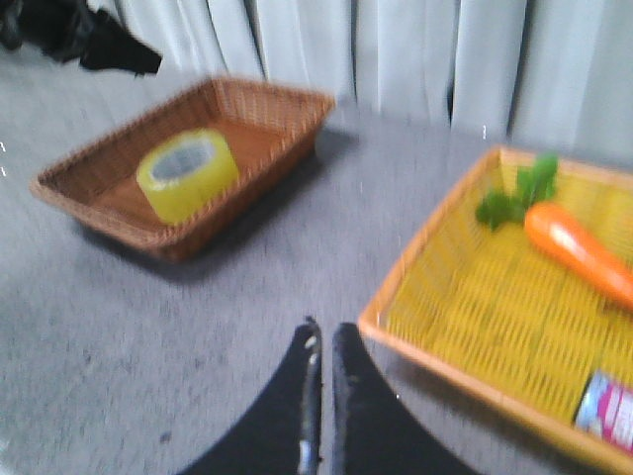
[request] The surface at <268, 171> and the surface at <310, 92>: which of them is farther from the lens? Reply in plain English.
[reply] The surface at <310, 92>, I'd say.
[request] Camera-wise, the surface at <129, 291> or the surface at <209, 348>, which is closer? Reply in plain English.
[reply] The surface at <209, 348>, I think.
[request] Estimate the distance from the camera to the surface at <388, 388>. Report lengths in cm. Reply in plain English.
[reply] The surface at <388, 388> sits about 8.3 centimeters away.
